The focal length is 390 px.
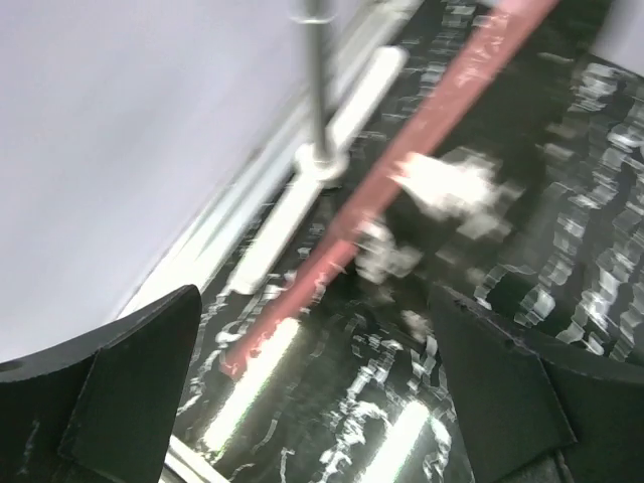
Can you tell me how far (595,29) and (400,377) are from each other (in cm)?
35.7

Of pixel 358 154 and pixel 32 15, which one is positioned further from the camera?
pixel 358 154

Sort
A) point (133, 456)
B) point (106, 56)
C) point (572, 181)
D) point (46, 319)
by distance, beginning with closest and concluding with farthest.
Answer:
point (133, 456) → point (106, 56) → point (46, 319) → point (572, 181)

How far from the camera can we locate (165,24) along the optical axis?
12.94 inches

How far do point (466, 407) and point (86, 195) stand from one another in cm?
37.2

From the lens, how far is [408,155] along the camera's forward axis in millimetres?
223

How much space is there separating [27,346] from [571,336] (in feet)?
1.949

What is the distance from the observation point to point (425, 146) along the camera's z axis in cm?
22.3

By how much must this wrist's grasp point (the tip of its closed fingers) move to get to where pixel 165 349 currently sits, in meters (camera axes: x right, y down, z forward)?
(-0.044, 0.011, -0.035)

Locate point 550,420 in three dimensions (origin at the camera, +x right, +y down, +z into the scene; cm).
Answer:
(4.4, 3.4, 7.5)

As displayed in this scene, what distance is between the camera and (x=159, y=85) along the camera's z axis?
360 mm

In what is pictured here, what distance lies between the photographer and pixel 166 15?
325mm

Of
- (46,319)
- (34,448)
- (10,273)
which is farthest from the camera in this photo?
(46,319)

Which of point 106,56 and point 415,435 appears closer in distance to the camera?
point 106,56

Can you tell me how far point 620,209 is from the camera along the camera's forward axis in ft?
1.551

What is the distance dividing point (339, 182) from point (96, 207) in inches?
10.84

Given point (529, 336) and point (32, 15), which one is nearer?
point (529, 336)

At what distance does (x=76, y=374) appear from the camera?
0.240 feet

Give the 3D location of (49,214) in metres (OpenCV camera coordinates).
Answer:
(-0.240, -0.027, 0.340)

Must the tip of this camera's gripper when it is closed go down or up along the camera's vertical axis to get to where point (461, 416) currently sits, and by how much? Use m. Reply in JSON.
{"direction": "down", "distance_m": 0.034}

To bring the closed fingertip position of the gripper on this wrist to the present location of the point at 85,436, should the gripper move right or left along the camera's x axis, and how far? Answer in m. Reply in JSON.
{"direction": "left", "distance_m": 0.045}

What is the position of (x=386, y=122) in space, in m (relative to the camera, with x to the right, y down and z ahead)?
(0.084, -0.163, 0.519)

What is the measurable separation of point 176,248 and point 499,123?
415 millimetres

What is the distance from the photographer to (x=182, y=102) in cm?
39.8

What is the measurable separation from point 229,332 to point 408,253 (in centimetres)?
29.0

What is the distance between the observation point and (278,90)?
53.6 cm

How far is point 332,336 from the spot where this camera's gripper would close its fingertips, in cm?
31.9
